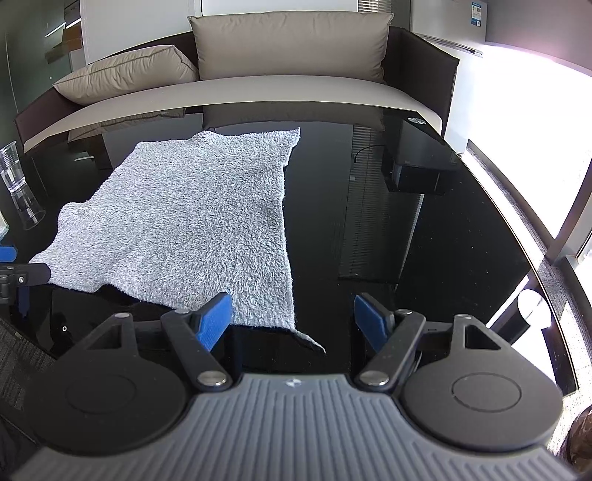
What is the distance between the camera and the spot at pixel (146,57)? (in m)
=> Estimated at 1.000m.
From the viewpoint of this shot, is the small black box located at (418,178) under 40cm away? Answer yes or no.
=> yes
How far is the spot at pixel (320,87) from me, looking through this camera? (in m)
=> The spot at pixel (320,87) sits about 0.872m away.
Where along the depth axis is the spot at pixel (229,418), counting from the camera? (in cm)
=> Around 4.5cm.
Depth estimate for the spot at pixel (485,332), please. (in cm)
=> Its depth is about 6.9cm.
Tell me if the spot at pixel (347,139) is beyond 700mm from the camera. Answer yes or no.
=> no
